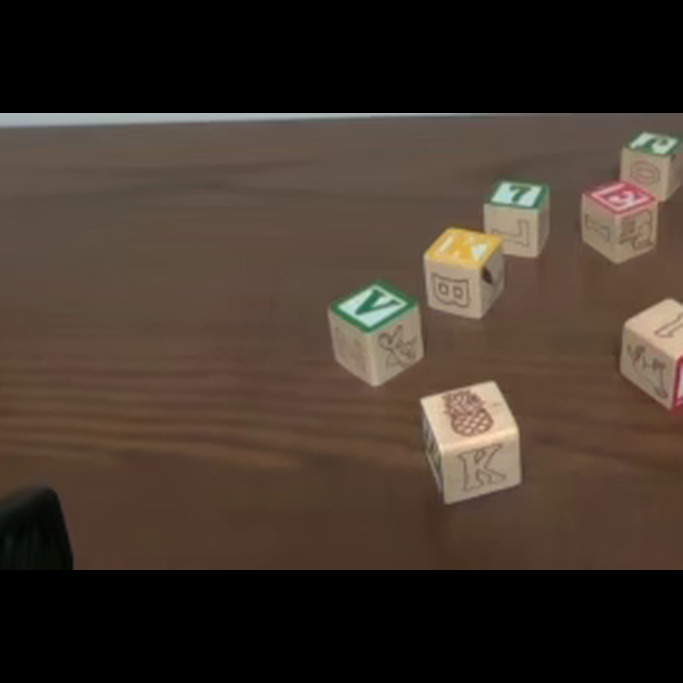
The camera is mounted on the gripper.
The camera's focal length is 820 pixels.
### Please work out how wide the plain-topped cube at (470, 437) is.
It measures about 3 cm.

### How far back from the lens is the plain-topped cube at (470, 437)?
29 cm from the camera.

